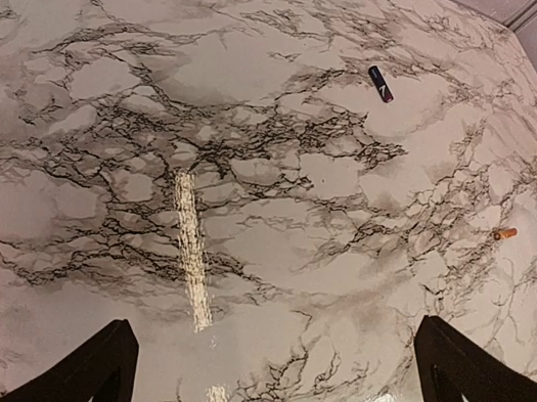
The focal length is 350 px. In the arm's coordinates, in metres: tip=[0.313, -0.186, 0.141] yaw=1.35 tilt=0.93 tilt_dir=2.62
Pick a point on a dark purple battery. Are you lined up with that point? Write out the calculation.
Dark purple battery: at (373, 70)
Where the gripper would land if lowered vertically: (201, 330)
Error right in the image ~ 0.166 m
Error up in the image ~ 0.253 m
Image right, in the arm's axes = (cos(yaw), sin(yaw)) = (cos(1.35), sin(1.35)) = (0.219, 0.976)
Image up, in the arm's axes = (-sin(yaw), cos(yaw)) = (-0.976, 0.219)
Move = error right * image right + error up * image up = 0.166 * (0.219, 0.976) + 0.253 * (-0.976, 0.219) = (-0.211, 0.217) m
Goal = tip + move = (0.313, -0.186) + (-0.211, 0.217) = (0.102, 0.031) m
Distance to move = sqrt((-0.211)**2 + 0.217**2) = 0.303 m
Lined up (within 0.02 m)? 0.303 >= 0.02, so no
